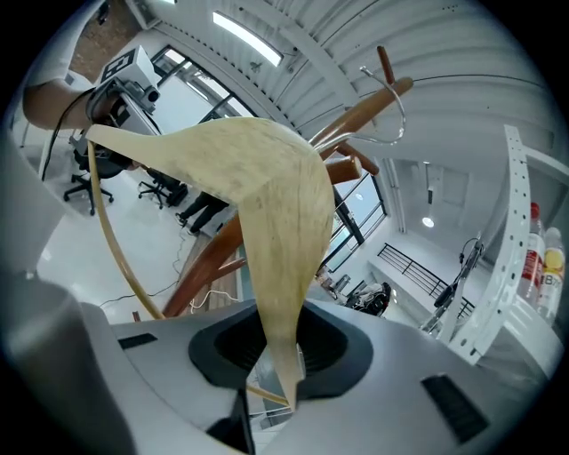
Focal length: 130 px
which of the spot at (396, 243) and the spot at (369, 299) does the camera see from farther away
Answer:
It's the spot at (396, 243).
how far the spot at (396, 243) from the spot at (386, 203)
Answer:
2.12 m or so.
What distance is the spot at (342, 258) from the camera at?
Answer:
Roughly 5.64 m from the viewpoint.
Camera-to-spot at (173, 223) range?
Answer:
2.12 m from the camera.
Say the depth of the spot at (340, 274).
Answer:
I'd say 5.84 m.
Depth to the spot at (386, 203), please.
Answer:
About 4.77 m from the camera.
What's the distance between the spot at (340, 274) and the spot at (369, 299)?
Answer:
About 4.32 m, straight-line.
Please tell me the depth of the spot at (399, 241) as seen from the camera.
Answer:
Looks like 5.26 m.
